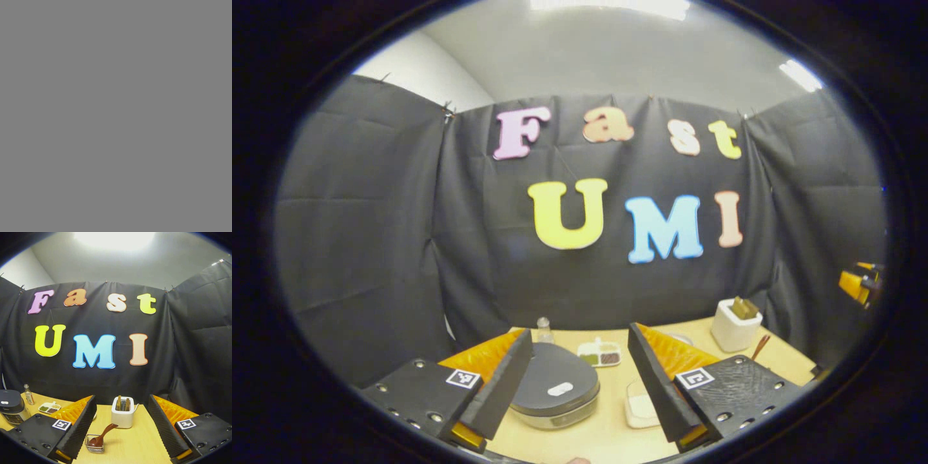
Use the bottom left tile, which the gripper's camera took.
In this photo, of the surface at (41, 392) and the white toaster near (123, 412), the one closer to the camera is the white toaster near (123, 412).
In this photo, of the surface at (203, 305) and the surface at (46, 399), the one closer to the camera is the surface at (203, 305).
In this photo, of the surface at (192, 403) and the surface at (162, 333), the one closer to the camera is the surface at (192, 403).
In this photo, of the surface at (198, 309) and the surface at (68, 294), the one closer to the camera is the surface at (198, 309).
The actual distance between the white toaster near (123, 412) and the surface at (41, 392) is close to 32.5 inches.
